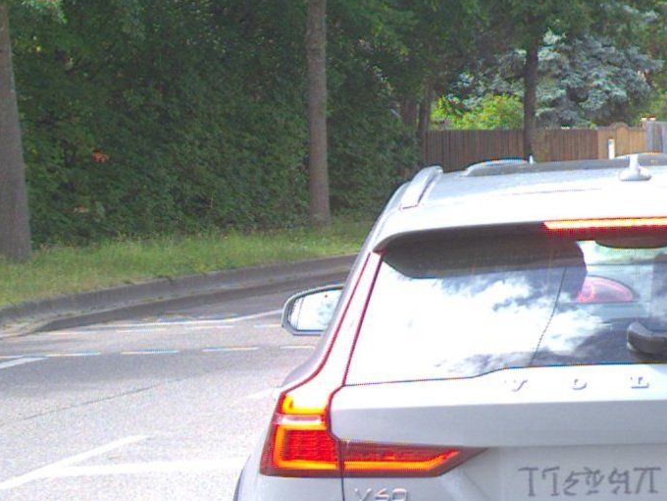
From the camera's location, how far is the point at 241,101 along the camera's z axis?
2227 inches

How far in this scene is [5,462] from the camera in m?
18.7

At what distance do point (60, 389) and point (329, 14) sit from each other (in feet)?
100

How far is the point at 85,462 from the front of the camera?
18162 millimetres

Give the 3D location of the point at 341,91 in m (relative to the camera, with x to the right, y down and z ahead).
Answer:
(0.13, -2.39, 51.06)

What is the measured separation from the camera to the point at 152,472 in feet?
56.9

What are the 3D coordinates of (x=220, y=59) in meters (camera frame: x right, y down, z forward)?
(-1.86, -3.11, 55.29)

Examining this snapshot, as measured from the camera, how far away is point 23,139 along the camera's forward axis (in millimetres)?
50329

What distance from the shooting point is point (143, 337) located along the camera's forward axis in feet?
105

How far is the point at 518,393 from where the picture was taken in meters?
6.90

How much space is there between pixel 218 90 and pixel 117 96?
10.8 feet

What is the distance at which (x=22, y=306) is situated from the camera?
3457cm

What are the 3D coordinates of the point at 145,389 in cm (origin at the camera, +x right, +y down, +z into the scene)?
(-135, 100, 2449)

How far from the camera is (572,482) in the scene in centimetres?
687

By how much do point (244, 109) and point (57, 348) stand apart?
25976mm

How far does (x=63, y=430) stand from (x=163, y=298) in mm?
17241
